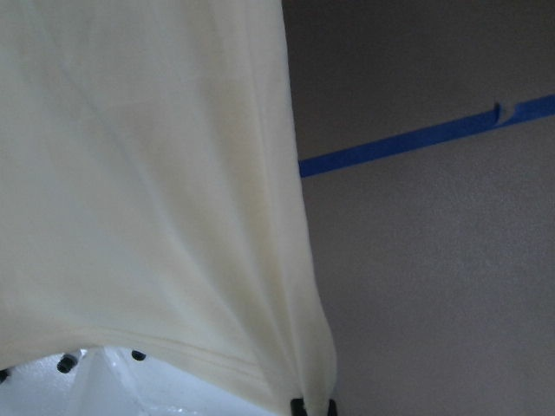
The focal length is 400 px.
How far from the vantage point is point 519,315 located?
9.99 inches

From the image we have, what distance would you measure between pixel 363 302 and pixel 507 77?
154mm

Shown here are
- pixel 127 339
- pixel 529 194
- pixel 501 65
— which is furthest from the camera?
pixel 127 339

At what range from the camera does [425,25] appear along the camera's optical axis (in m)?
0.194

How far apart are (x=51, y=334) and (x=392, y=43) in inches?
11.48

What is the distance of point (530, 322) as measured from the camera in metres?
0.255

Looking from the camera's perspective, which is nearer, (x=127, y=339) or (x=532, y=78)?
(x=532, y=78)

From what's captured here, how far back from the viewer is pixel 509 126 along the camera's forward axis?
209 mm

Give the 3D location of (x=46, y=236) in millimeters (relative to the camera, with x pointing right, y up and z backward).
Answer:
(-150, -19, -259)

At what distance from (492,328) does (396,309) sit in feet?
0.206

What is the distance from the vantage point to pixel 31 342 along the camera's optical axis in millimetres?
294

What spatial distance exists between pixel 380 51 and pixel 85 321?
24.8 cm

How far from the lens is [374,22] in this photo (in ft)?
0.641

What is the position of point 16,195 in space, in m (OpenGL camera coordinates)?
(-0.166, 0.007, -0.254)

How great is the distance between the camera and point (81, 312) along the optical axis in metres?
0.268

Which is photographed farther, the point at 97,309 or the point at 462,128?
the point at 97,309

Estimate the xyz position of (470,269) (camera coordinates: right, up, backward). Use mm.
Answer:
(117, -39, -245)

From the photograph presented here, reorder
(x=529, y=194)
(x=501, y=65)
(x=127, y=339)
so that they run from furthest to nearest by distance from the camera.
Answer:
(x=127, y=339) > (x=529, y=194) > (x=501, y=65)

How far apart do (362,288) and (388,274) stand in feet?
0.062

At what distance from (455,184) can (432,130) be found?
0.114ft

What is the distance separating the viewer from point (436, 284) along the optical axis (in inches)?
9.91

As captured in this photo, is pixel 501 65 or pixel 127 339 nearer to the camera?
pixel 501 65

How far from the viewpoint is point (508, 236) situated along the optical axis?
0.234 metres
